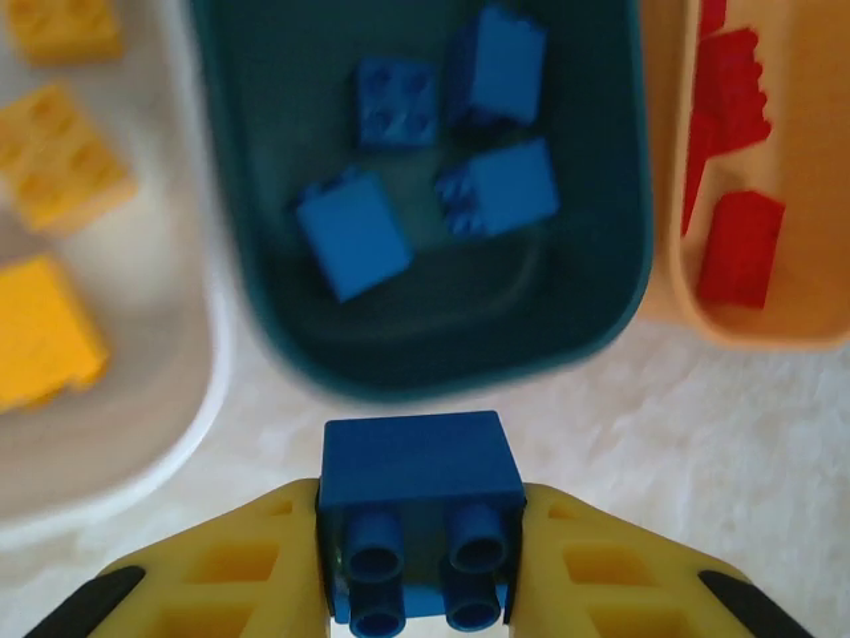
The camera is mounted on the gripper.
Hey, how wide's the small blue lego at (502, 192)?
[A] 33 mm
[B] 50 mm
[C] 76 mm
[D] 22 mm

[A] 33 mm

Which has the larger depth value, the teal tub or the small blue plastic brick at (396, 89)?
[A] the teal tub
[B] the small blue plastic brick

[A] the teal tub

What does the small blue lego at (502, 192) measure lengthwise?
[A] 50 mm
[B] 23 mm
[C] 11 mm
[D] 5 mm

[A] 50 mm

